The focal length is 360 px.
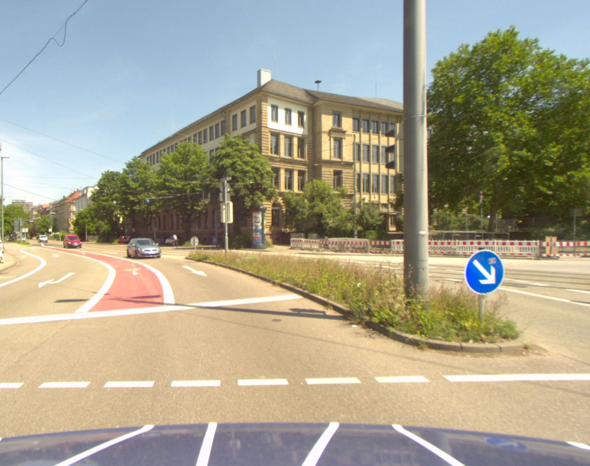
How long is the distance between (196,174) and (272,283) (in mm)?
38140

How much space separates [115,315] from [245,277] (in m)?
6.55

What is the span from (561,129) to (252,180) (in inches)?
1122

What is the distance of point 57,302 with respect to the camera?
848 centimetres

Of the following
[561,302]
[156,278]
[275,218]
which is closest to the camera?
[561,302]

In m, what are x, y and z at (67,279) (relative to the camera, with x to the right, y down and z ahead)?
(-9.43, 1.92, 13.15)

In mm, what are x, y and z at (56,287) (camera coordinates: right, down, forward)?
(-8369, 1921, 11039)

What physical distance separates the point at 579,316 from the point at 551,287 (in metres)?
4.82

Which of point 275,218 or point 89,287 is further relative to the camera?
point 275,218

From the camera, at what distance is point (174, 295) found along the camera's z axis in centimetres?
943

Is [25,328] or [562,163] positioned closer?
[25,328]

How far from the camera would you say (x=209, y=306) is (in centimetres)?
813

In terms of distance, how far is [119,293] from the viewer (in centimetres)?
993

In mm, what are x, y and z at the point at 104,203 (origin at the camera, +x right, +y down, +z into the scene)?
(-38379, -6048, 65590)

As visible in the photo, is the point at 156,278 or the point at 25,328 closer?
the point at 25,328

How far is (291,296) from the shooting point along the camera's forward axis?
30.8 feet

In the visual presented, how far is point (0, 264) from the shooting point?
737 inches

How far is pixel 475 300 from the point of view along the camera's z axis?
5.47 m

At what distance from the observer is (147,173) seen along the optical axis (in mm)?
60794

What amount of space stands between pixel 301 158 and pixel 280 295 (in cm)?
4373

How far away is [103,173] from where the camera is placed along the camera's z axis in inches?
2761

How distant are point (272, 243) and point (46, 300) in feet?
124

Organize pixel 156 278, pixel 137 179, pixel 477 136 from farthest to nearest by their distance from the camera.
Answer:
pixel 137 179 > pixel 477 136 > pixel 156 278
